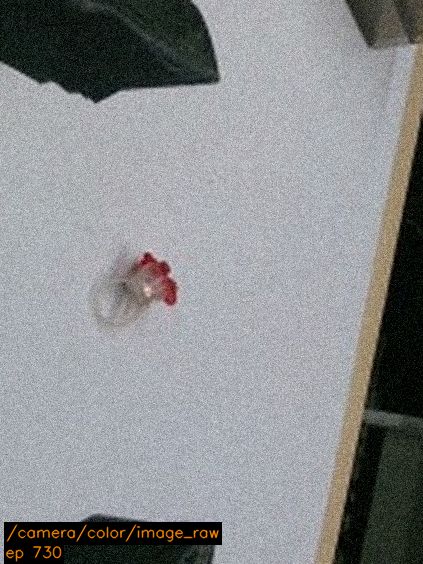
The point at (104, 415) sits 27.0 cm from the camera.
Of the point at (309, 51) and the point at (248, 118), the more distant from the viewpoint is the point at (309, 51).
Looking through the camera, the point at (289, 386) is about 40.7 cm away.
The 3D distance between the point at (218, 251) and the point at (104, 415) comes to 10.8 cm.
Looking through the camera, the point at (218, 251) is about 33.4 cm away.
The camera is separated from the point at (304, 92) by 40.2 cm.
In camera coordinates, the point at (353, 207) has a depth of 47.7 cm.
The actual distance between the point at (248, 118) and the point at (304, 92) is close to 7.3 cm.
